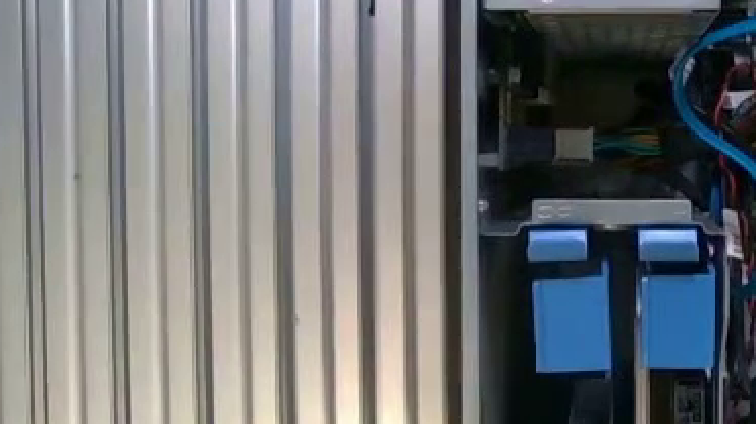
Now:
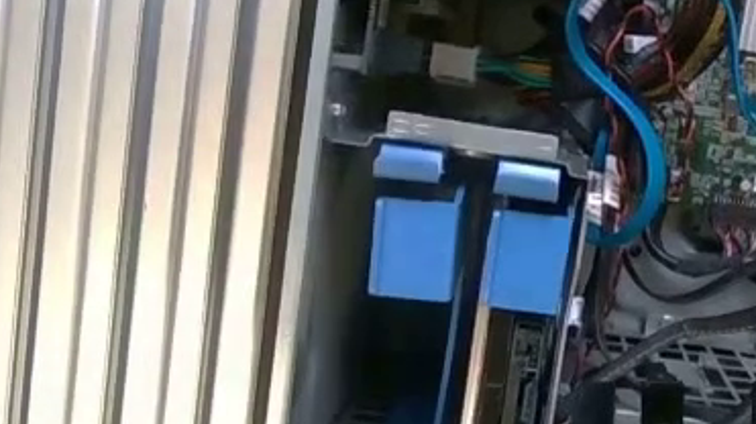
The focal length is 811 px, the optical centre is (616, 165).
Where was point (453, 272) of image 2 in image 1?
[610, 341]
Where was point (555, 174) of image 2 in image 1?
[692, 234]
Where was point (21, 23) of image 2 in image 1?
[173, 170]
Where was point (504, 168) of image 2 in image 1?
[644, 236]
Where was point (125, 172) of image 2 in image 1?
[277, 291]
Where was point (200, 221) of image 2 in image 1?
[348, 327]
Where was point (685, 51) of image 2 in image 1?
out of view
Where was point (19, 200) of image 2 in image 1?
[188, 331]
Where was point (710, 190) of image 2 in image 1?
out of view
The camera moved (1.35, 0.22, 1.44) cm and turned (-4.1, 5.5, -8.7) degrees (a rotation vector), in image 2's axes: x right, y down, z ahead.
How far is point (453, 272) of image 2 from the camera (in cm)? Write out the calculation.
Same point in image 1: (610, 341)
Lens distortion: small
Without the rotation = (610, 341) rotated by (4.1, -5.5, 8.7) degrees = (511, 273)
Shift in x = 511 - 453 = 58 px
Pixels from centre = 511 - 616 = -105 px
Depth = (focal length * move right - pixels from centre * move ahead) / shift = (811 * 1.35 - (-105) * 1.44) / 58 = (1094.85 - (-151.2)) / 58 = 1246.05 / 58 = 21.5 cm
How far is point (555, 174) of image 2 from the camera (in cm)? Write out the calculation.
Same point in image 1: (692, 234)
Lens distortion: small
Without the rotation = (692, 234) rotated by (4.1, -5.5, 8.7) degrees = (607, 181)
Shift in x = 607 - 555 = 52 px
Pixels from centre = 607 - 616 = -9 px
Depth = (focal length * move right - pixels from centre * move ahead) / shift = (811 * 1.35 - (-9) * 1.44) / 52 = (1094.85 - (-12.96)) / 52 = 1107.81 / 52 = 21.3 cm
